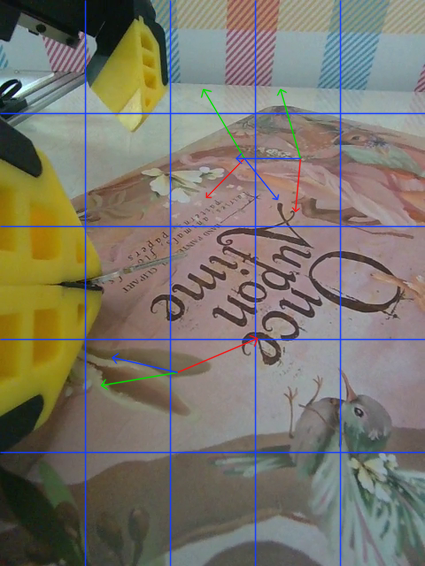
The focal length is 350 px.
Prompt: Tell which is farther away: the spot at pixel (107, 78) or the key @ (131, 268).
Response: spot at pixel (107, 78)

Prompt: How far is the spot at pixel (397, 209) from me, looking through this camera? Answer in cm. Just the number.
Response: 14

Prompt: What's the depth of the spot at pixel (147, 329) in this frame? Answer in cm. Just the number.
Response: 9

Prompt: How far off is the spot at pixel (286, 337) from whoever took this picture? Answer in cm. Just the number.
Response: 9

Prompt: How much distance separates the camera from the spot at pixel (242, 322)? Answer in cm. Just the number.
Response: 9

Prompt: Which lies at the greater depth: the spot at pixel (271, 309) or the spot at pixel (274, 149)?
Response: spot at pixel (274, 149)

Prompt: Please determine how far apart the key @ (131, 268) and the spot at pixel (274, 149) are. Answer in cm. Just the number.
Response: 11

